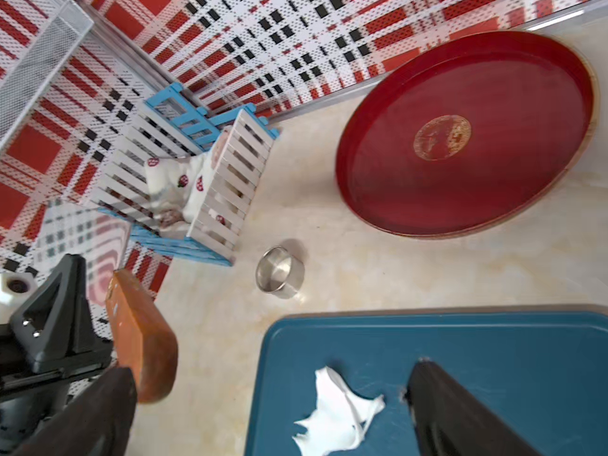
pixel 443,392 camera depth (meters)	0.091
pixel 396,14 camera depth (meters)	0.528
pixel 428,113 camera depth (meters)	0.487
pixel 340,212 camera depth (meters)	0.502
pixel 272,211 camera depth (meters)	0.591
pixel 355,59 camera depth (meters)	0.619
